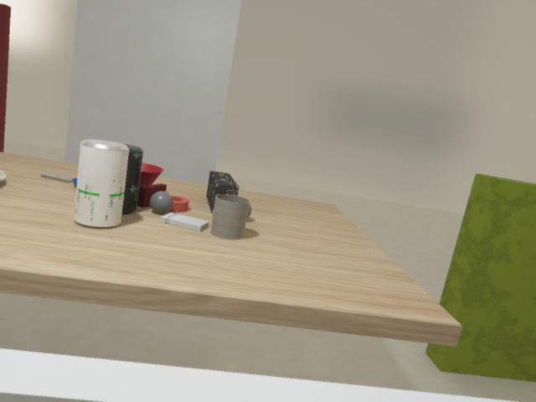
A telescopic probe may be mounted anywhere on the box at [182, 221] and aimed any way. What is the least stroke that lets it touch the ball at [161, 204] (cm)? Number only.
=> 1.0
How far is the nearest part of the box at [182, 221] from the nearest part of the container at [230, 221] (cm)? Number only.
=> 1.1
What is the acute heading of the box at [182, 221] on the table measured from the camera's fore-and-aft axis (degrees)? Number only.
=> 78
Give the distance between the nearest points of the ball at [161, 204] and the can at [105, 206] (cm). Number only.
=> 7.7
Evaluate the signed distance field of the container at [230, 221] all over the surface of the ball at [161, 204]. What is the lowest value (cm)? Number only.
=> 9.0
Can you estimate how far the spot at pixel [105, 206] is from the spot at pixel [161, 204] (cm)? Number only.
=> 13.1
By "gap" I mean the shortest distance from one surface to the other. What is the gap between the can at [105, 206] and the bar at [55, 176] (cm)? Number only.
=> 22.6
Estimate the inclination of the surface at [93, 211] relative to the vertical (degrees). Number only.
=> 0
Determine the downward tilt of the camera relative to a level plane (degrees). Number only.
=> 12
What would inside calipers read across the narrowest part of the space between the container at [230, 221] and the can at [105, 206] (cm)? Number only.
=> 13.9
